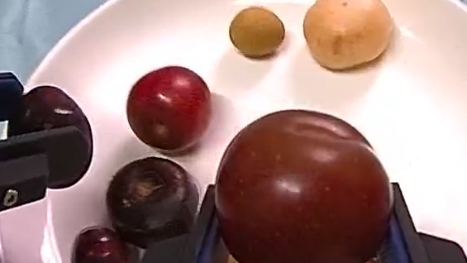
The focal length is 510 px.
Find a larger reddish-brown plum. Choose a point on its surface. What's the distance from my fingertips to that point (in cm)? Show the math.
Where the fingertips would meet: pixel (311, 210), depth ≈ 12.9 cm
Larger reddish-brown plum: pixel (304, 199), depth ≈ 9.6 cm
Forward = object depth - fingertip depth = 9.6 - 12.9 = -3.3 cm
Right of the fingertips ≈ -0.2 cm
Down from the fingertips ≈ -1.2 cm
Total distance = √(forward² + right² + down²) = √((-3.3)² + (-0.2)² + (-1.2)²) = 3.5 cm
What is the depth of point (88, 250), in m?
0.178
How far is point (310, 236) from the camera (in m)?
0.096
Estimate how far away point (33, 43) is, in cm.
28.8
